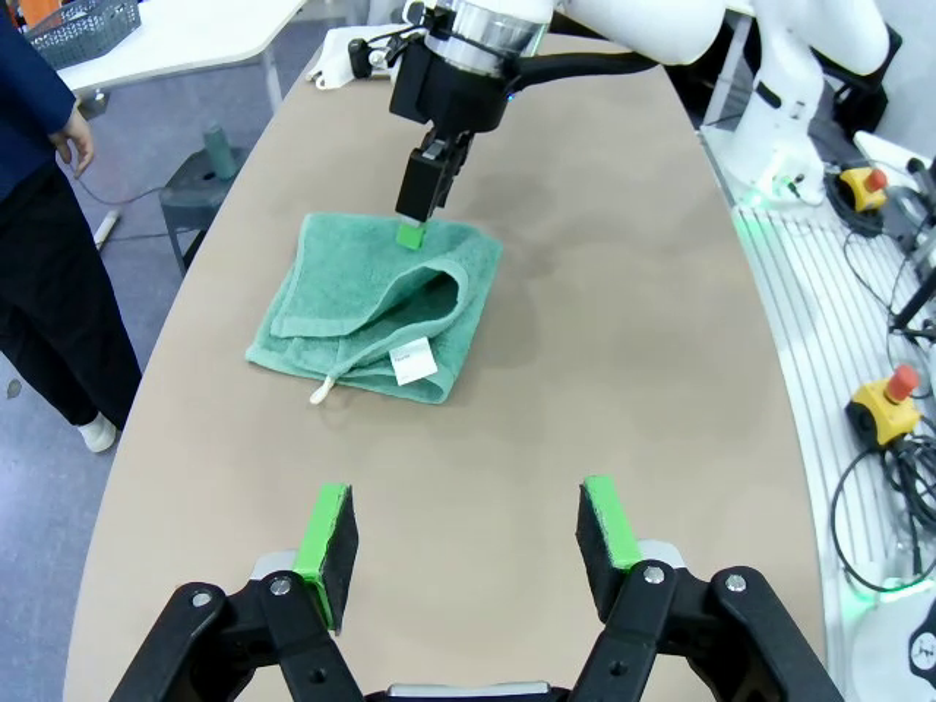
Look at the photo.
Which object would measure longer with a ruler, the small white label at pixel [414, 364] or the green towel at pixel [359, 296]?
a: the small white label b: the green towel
b
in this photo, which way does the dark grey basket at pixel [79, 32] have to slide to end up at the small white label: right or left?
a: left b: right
b
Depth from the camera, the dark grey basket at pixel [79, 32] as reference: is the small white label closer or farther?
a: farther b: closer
b
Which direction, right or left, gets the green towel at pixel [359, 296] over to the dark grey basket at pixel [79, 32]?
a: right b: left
b
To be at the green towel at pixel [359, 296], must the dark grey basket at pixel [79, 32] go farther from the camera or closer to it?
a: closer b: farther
a
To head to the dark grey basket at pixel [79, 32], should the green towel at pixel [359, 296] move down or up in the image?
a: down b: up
b
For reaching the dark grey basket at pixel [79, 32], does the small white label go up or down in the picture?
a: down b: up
b
